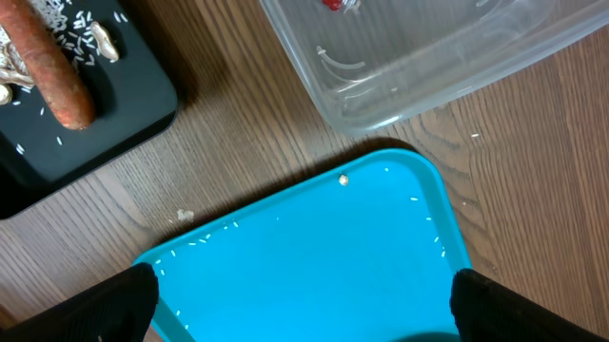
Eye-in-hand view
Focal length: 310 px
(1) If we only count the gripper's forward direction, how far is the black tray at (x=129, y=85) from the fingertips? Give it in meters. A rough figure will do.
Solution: 0.17
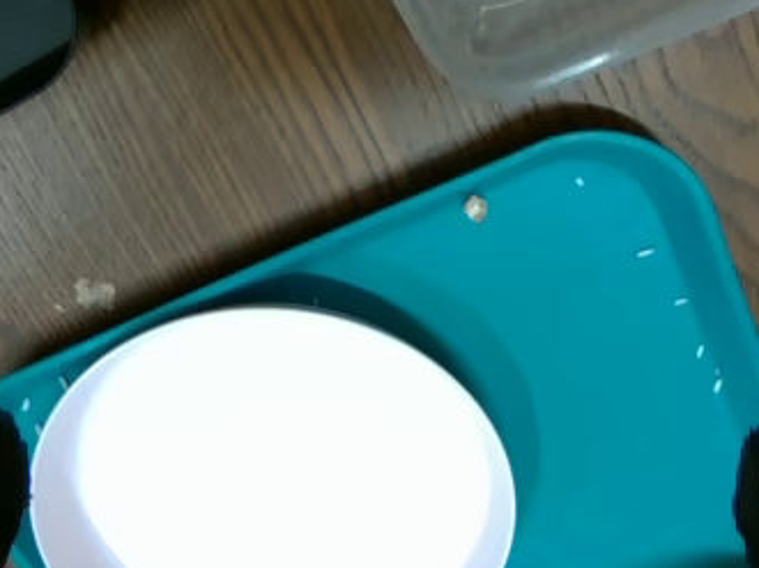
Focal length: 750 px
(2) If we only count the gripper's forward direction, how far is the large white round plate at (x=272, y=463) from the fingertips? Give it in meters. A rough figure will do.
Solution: 0.15
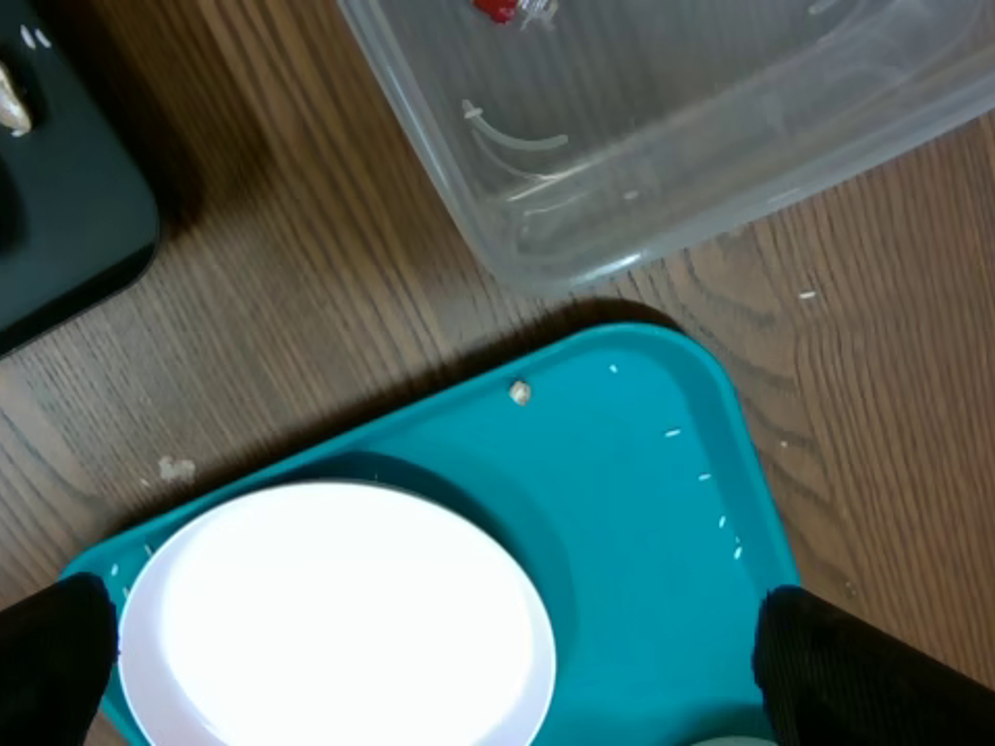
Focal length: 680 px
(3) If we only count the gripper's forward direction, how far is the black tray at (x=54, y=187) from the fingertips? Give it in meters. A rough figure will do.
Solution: 0.17
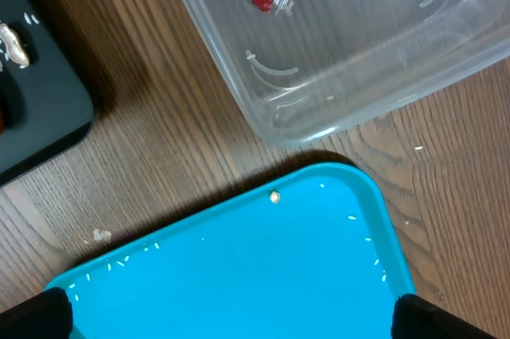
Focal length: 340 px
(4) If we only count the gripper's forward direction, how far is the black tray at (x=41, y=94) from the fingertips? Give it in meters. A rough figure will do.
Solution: 0.17
